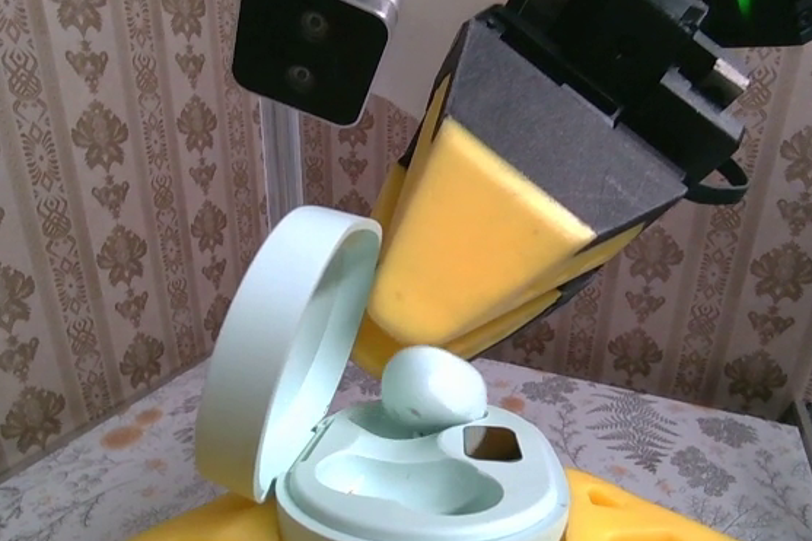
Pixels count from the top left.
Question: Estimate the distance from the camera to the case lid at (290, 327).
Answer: 0.061 m

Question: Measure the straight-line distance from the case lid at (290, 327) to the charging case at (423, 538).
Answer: 0.026 m

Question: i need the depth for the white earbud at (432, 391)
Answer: 0.085 m

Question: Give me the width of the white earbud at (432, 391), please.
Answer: 0.016 m

